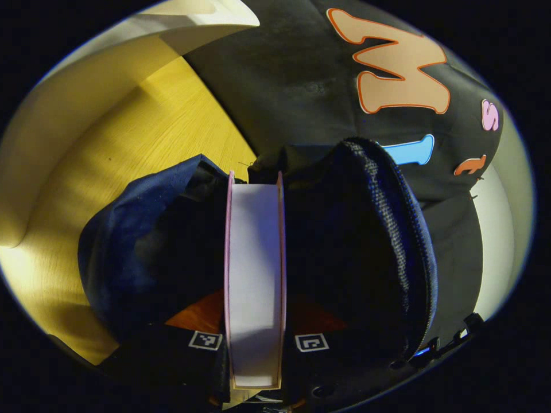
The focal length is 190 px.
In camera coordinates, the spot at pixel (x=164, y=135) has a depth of 21.0 centimetres.
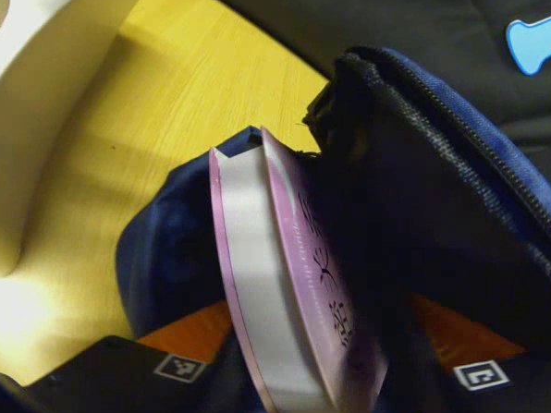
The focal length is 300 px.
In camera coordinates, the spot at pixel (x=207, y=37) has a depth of 32.0 centimetres.
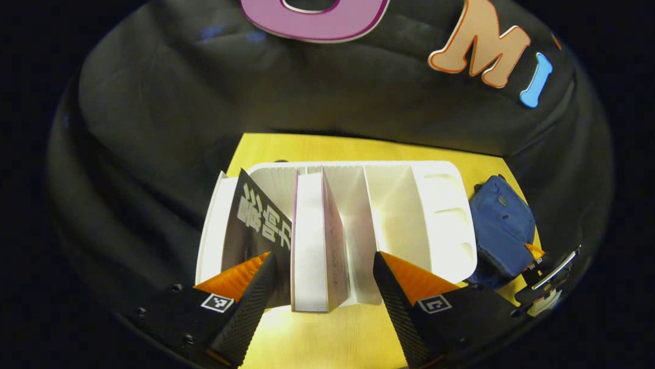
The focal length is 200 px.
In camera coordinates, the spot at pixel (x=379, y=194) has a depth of 35.7 centimetres.
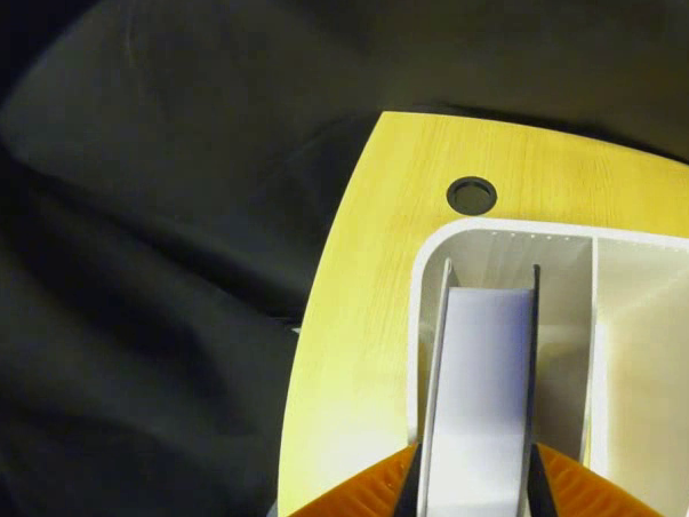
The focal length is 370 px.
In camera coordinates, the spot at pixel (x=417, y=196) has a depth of 37.8 centimetres.
